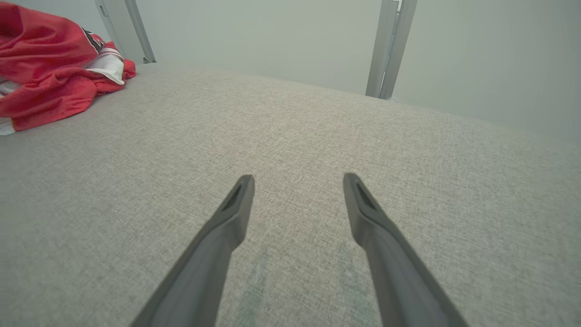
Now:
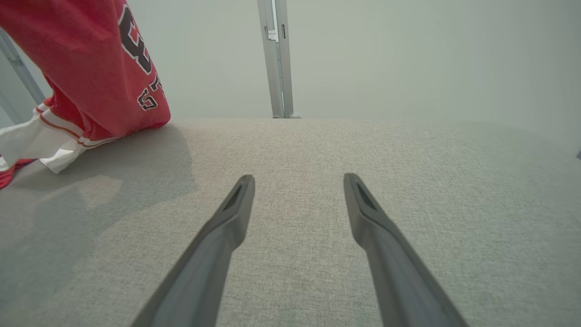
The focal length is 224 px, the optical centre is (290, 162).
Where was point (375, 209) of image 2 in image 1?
on the gripper
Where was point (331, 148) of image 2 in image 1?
[489, 166]
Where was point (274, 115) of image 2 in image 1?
[367, 97]
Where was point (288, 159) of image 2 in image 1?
[420, 167]
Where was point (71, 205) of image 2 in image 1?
[134, 154]
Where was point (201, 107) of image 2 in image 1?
[287, 72]
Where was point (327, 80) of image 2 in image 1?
[453, 66]
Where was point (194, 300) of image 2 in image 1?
on the gripper
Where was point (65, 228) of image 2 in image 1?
[118, 182]
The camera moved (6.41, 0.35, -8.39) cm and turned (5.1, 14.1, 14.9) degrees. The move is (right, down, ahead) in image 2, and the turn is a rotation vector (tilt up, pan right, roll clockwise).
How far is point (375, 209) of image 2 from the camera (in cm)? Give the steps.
Match in image 1: it moves with the camera, so can't triangulate
Estimated depth ≈ 8.4 cm
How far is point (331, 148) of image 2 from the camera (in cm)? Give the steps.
Match in image 1: (489, 166)
Lens distortion: too large to triangulate
Estimated depth ≈ 31.4 cm
